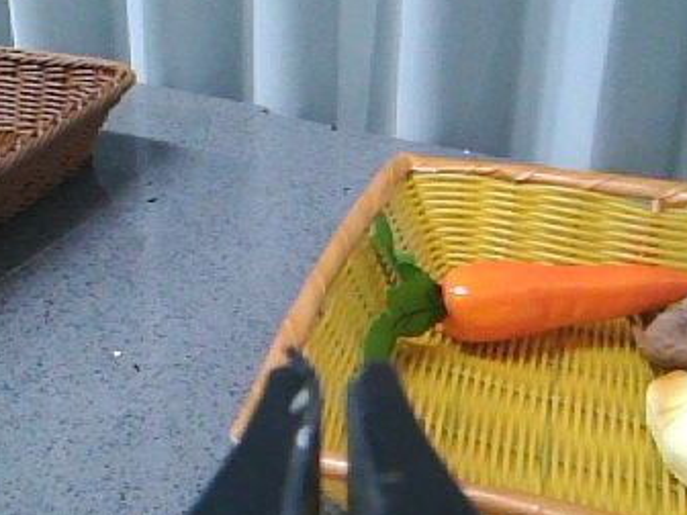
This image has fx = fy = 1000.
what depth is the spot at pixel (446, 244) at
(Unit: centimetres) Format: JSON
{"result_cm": 59.4}
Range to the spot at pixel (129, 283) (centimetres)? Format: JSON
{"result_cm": 58.6}
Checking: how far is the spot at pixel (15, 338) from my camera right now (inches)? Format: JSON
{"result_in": 21.0}
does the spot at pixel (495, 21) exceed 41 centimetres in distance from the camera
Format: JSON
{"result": true}
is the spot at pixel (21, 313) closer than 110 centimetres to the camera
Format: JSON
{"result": true}
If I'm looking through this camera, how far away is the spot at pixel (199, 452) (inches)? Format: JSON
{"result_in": 18.2}
